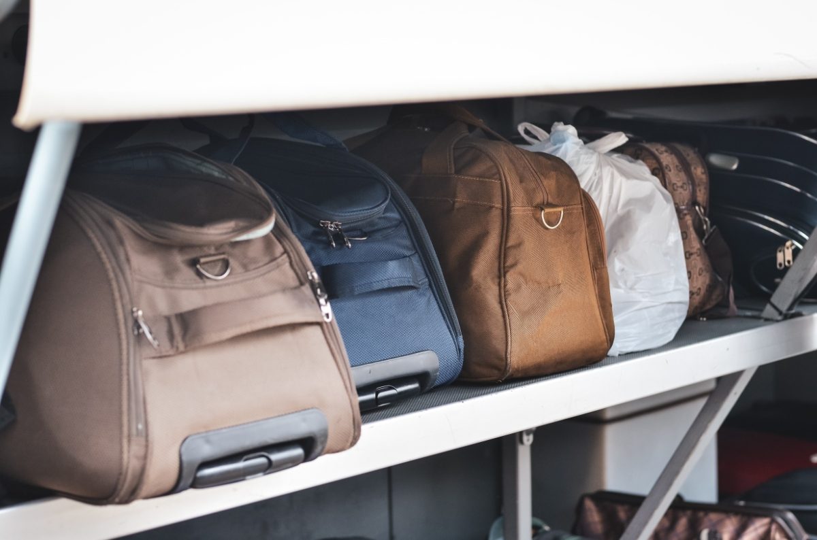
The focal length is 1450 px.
Say the depth of the white plastic bag near (628,235). [metres] Answer in a sentence.
Answer:
Its depth is about 2.04 metres.
So how far away from us is the brown canvas duffel bag near (504,241) in this picture? [metres] Tell me briefly.
Answer:
Estimated at 1.83 metres.
Tell me how far into the scene the monogram patterned handbag near (693,221) sits, measured from the camera. [metres] Tell me briefly.
Answer:
Depth: 2.25 metres.
